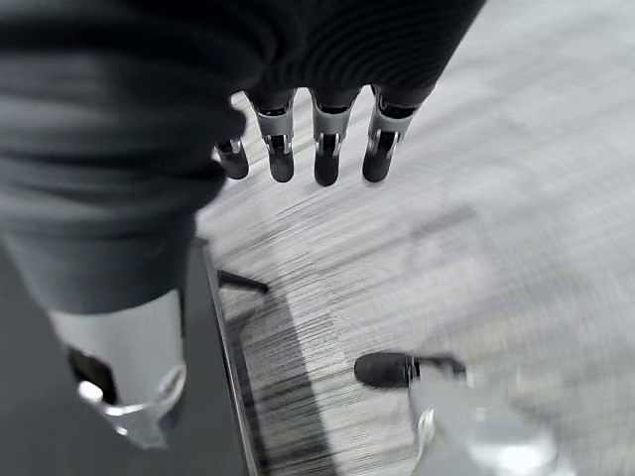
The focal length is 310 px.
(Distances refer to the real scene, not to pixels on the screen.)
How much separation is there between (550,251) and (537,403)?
24.9 centimetres

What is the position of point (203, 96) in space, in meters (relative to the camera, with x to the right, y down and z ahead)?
(-0.019, -0.031, 0.062)

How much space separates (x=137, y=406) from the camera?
7.5cm

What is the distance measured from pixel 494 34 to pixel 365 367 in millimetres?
756

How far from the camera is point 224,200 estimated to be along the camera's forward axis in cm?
86.6

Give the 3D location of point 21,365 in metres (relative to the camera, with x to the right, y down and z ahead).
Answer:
(-0.203, 0.082, 0.225)

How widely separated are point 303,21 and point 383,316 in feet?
1.955

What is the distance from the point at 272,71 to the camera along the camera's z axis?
0.079 m

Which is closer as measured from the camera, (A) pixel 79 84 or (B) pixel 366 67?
(A) pixel 79 84

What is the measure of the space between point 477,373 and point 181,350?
584mm

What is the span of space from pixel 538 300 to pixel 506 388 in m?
0.154

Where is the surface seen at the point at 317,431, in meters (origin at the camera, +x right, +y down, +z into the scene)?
(0.029, 0.350, 0.613)

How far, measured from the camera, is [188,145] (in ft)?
0.215

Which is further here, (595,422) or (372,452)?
(372,452)

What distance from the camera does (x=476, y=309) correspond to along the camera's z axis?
55.4 cm

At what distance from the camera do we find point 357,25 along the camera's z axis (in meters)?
0.069

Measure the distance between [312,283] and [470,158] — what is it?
0.411 metres

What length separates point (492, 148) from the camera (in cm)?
61.5

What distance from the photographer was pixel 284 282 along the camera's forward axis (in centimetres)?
72.4

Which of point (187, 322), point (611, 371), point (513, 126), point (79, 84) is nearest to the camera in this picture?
point (79, 84)

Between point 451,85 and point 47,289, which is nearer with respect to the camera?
point 47,289

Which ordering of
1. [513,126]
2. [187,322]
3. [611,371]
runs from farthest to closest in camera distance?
[513,126] → [611,371] → [187,322]

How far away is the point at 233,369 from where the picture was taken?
1.460 ft
